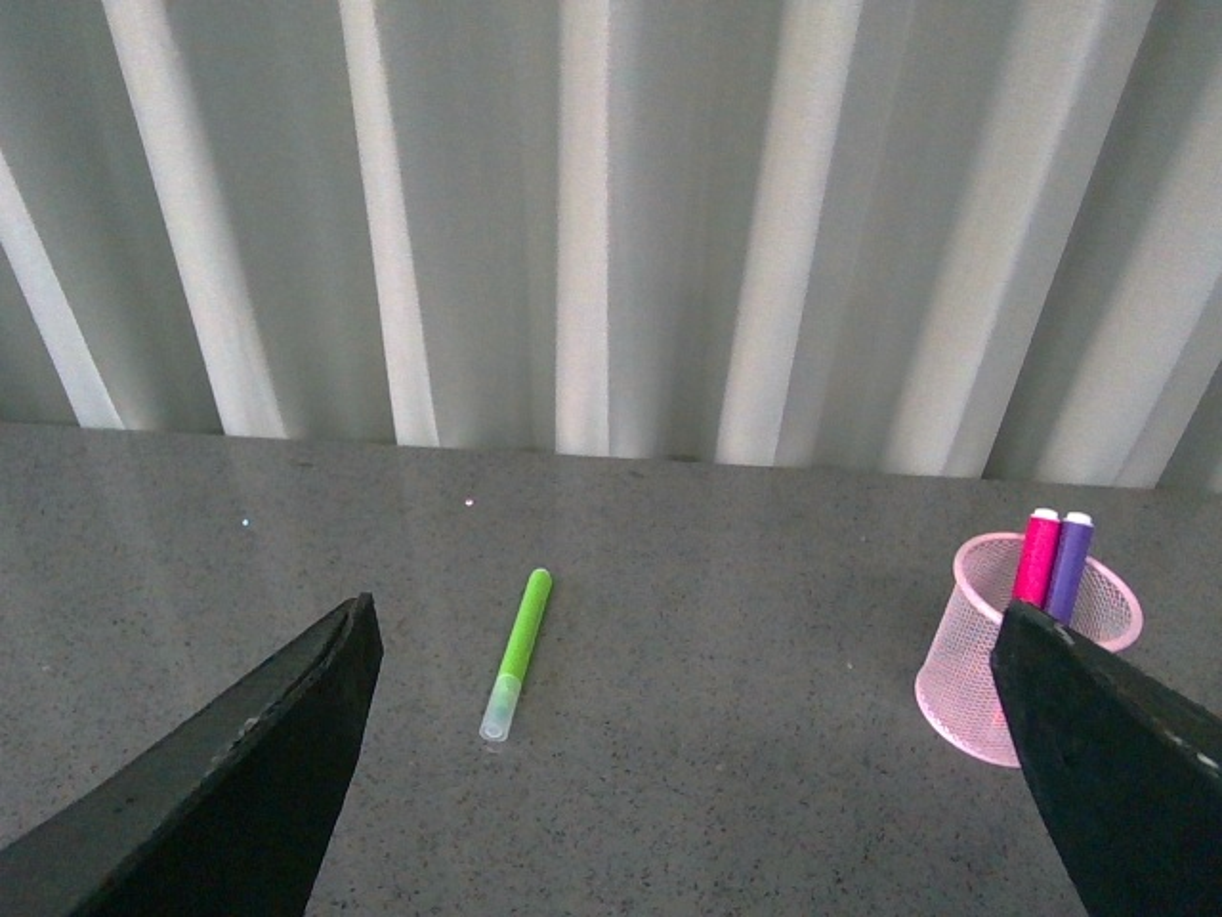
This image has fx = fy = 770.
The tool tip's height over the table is 10.9 inches.
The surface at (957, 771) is 0.0 inches above the table.
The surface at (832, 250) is 7.7 inches above the table.
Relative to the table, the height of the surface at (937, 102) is 11.7 inches.
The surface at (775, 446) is 0.9 inches above the table.
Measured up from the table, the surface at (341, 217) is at 7.7 inches.
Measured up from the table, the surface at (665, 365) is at 3.3 inches.
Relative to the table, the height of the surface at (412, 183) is 9.2 inches.
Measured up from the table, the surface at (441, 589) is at 0.0 inches.
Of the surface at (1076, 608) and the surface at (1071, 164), the surface at (1076, 608) is lower.
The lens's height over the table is 13.7 inches.
